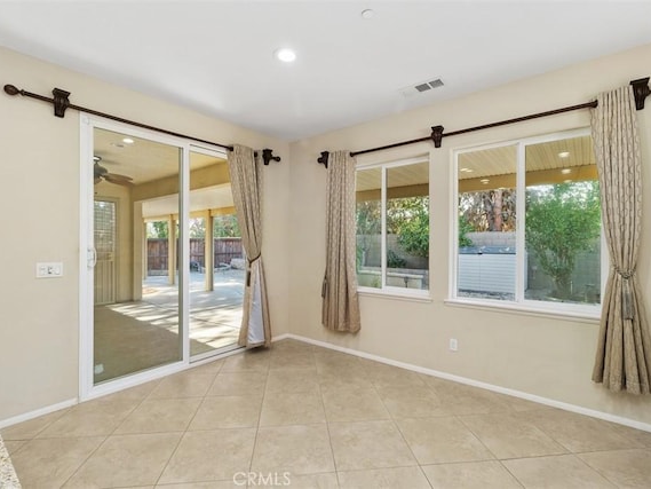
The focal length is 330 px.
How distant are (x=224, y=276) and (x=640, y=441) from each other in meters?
4.30

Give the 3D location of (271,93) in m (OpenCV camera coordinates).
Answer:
(-0.50, -1.41, 3.03)

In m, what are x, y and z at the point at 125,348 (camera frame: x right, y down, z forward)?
(-1.86, 0.97, 3.02)

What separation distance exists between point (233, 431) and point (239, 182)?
2.52 m

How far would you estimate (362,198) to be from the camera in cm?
391

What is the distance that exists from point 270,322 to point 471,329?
2382 millimetres

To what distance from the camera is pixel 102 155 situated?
2.83 metres

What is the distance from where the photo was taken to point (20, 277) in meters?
2.36

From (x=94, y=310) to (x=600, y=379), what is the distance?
3967 mm

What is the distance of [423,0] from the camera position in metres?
1.92

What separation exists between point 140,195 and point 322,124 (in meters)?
2.09

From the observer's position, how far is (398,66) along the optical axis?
2617 millimetres

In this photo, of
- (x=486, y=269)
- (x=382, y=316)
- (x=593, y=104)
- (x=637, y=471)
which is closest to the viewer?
(x=637, y=471)

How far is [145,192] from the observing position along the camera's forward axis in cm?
319

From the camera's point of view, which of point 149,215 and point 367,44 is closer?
point 367,44

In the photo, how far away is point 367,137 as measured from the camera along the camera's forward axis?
373cm

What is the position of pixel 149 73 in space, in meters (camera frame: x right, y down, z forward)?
(-1.45, -1.41, 2.68)

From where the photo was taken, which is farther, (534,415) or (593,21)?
(534,415)

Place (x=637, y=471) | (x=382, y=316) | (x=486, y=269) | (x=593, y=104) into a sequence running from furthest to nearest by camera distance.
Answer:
(x=382, y=316), (x=486, y=269), (x=593, y=104), (x=637, y=471)

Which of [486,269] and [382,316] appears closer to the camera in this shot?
[486,269]

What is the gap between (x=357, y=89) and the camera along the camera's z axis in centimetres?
299

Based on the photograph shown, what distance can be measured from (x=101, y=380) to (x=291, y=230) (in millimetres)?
2612

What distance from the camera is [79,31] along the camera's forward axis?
217 centimetres
